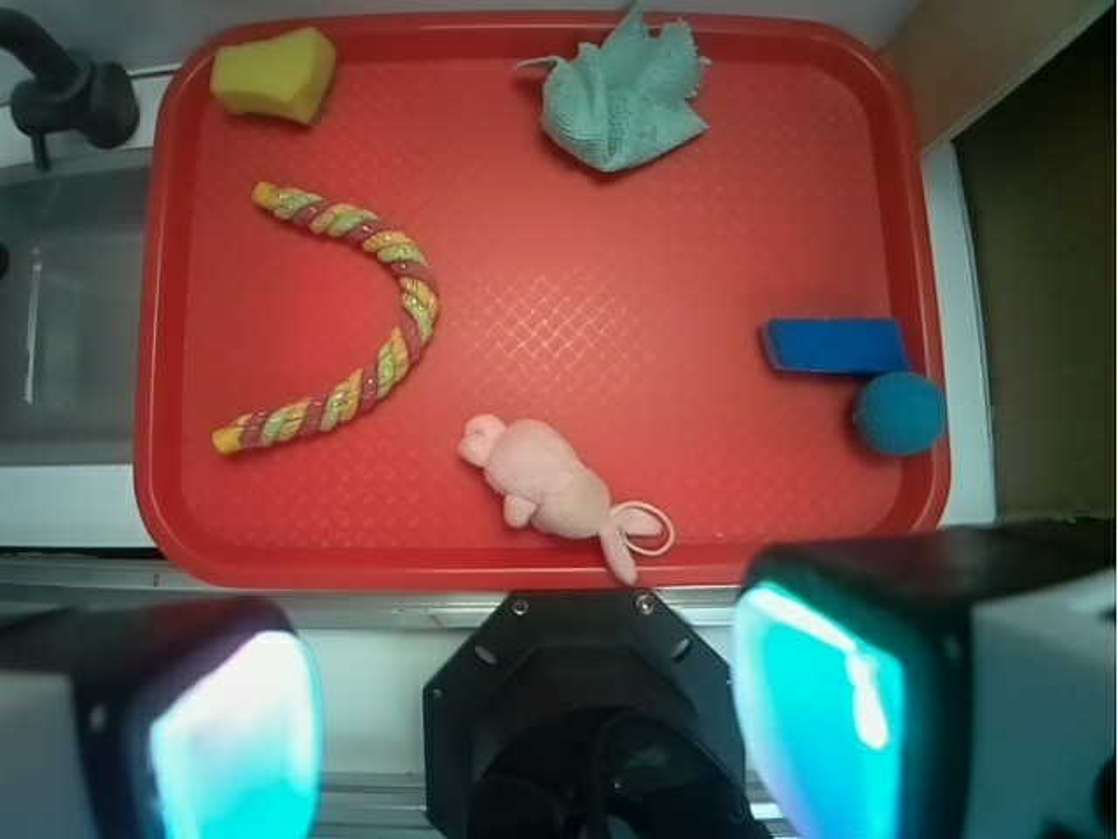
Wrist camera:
Q: In the camera view, does sliding the blue ball toward the yellow sponge at pixel x=276, y=74 mean moving it right or left?
Options: right | left
A: left
Q: If I put my fingers on the left side of the flat blue sponge at pixel x=834, y=346, from the camera's view, are they between the flat blue sponge at pixel x=834, y=346 and the pink plush mouse?
Options: yes | no
A: yes
Q: If the pink plush mouse should be pushed toward the blue ball, do the fingers go on its left or right side in the camera image?
Options: left | right
A: left
Q: Would the yellow sponge at pixel x=276, y=74 have to move leftward in the picture to reach its centre?
Options: no | yes
A: no
